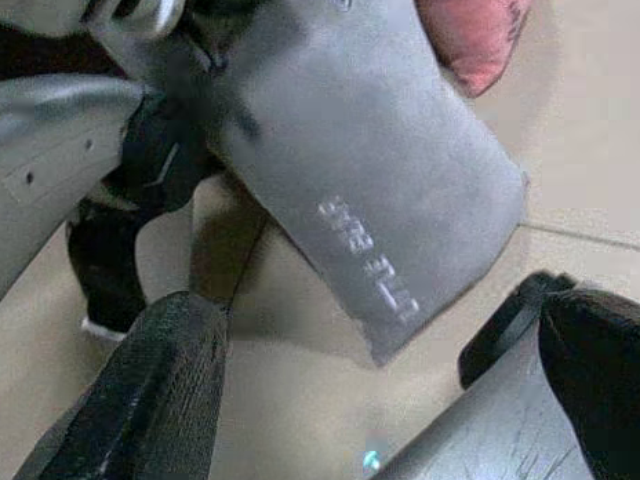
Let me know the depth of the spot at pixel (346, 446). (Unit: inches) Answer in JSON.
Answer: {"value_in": 21.2}
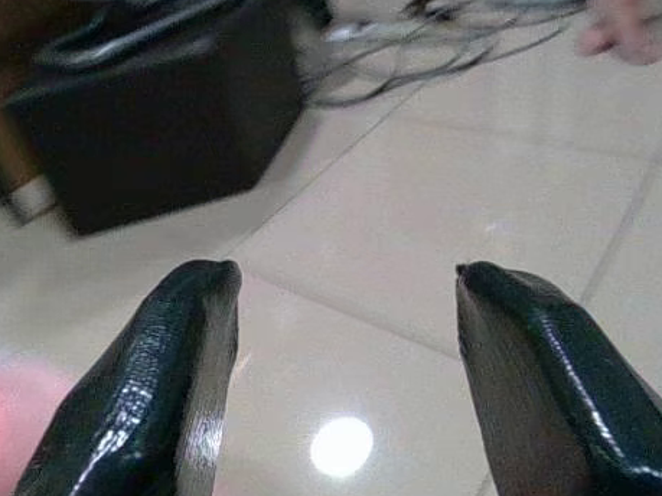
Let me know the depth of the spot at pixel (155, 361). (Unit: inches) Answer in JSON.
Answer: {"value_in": 2.6}
